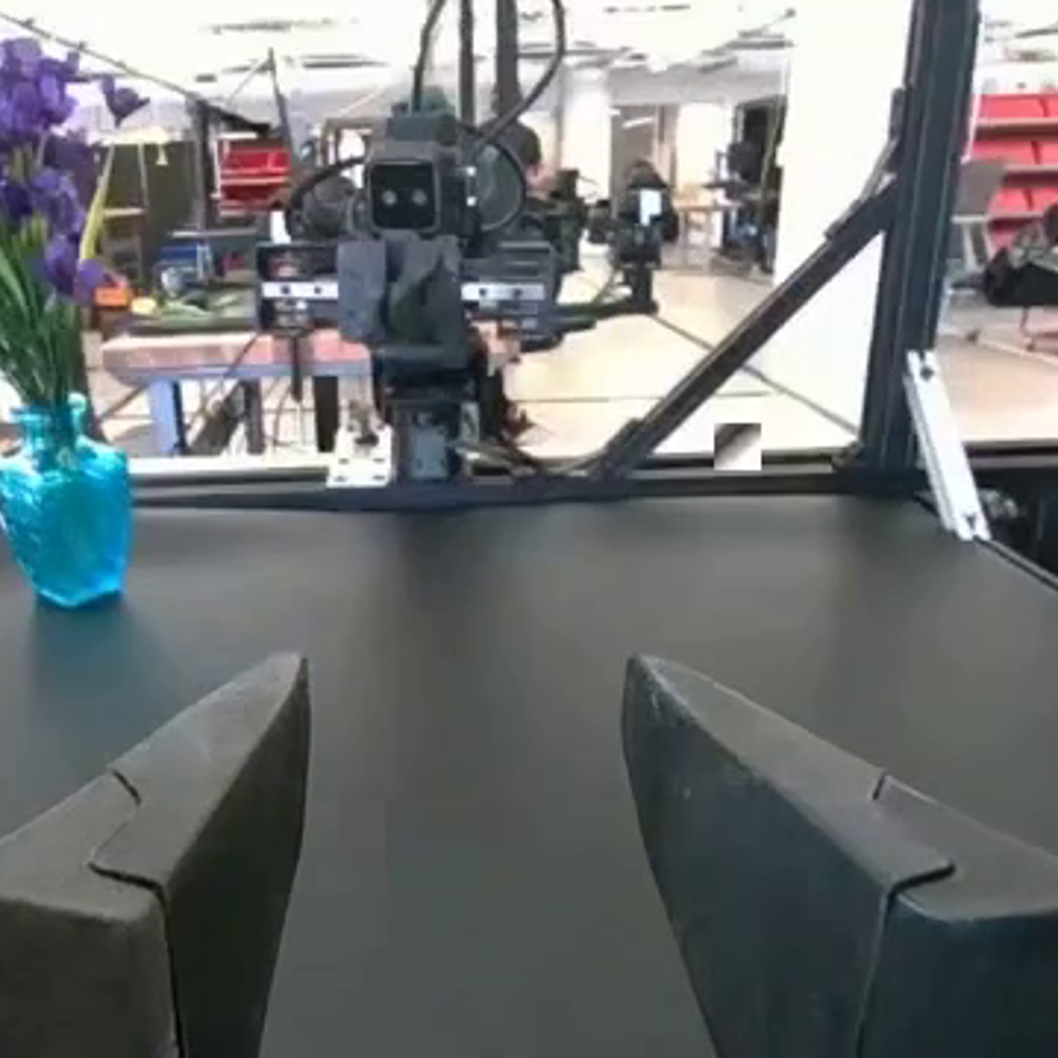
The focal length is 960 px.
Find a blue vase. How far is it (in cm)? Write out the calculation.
Location: (63, 474)
Opposite edges: (0, 521), (128, 486)
Apparent span = √((128 - 0)² + (521 - 486)²) = 133 px
Real span ≈ 8.2 cm
Depth = focal length × real span / apparent span = 960 × 8.2 / 133 = 59.2 cm
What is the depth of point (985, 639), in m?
0.53
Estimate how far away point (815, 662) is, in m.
0.51
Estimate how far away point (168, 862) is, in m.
0.06
